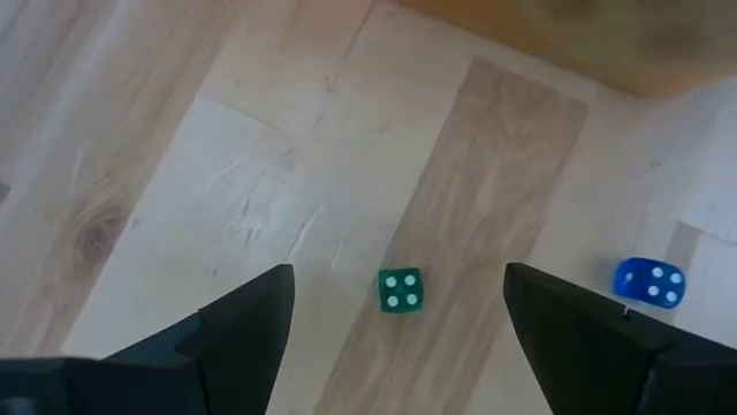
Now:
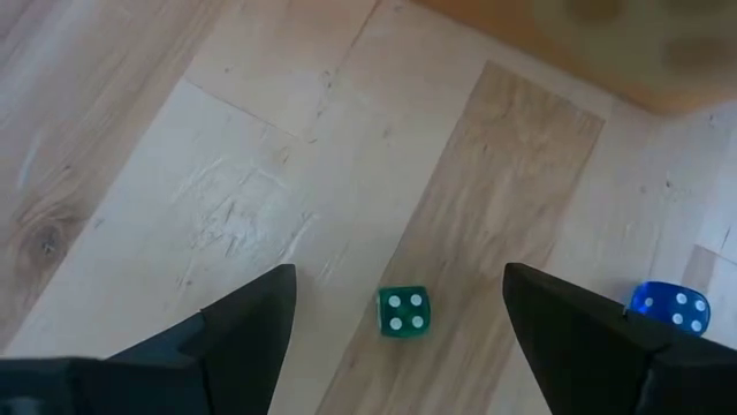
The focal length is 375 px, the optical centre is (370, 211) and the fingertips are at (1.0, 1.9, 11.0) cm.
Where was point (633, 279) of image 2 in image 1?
[617, 256]
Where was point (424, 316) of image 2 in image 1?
[417, 294]
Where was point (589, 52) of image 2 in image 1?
[569, 45]
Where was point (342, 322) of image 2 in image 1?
[348, 301]
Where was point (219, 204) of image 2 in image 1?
[236, 202]
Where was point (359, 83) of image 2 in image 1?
[355, 86]
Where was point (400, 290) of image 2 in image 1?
[397, 271]
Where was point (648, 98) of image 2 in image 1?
[633, 84]
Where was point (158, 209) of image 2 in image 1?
[185, 208]
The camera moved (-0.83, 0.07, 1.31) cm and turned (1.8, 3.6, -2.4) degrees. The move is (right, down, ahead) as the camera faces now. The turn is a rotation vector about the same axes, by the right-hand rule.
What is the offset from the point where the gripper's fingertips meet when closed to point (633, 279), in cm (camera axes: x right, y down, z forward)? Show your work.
Same point in image 1: (617, 256)
Lens distortion: small
With the camera's turn undone = (617, 256) rotated by (-1.8, -3.6, 2.4) degrees = (583, 276)
Parallax in x = 583 - 633 = -50 px
Pixels from centre = 583 - 370 = 213 px
Depth = (focal length * move right - pixels from centre * move ahead) / parallax = (375 * (-0.83) - 213 * 1.31) / (-50) = (-311.25 - 279.03) / (-50) = -590.28 / (-50) = 11.8 cm
Right of the camera = (x - centre x) * depth / focal length = (633 - 370) * 11.8 / 375 = 8.3 cm
Down from the camera = (y - centre y) * depth / focal length = (279 - 211) * 11.8 / 375 = 2.1 cm
Offset = (right, down, depth) - fingertips = (8.3, 2.1, 11.8) - (1.0, 1.9, 11.0) = (7.3, 0.2, 0.8) cm
Between the fingers? no
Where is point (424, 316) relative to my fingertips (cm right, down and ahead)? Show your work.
Same point in image 1: (417, 294)
Lens distortion: small
With the camera's turn undone = (417, 294) rotated by (-1.8, -3.6, 2.4) degrees = (390, 307)
Parallax in x = 390 - 424 = -34 px
Pixels from centre = 390 - 370 = 20 px
Depth = (focal length * move right - pixels from centre * move ahead) / parallax = (375 * (-0.83) - 20 * 1.31) / (-34) = (-311.25 - 26.2) / (-34) = -337.45 / (-34) = 9.9 cm
Right of the camera = (x - centre x) * depth / focal length = (424 - 370) * 9.9 / 375 = 1.4 cm
Down from the camera = (y - centre y) * depth / focal length = (316 - 211) * 9.9 / 375 = 2.8 cm
Offset = (right, down, depth) - fingertips = (1.4, 2.8, 9.9) - (1.0, 1.9, 11.0) = (0.4, 0.9, -1.1) cm
Between the fingers? yes
